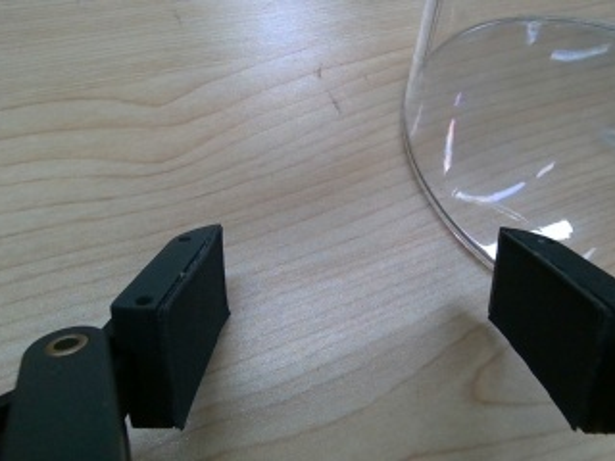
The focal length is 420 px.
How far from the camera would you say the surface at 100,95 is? about 0.145 m
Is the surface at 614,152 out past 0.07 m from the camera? yes
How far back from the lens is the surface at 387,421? about 0.095 m
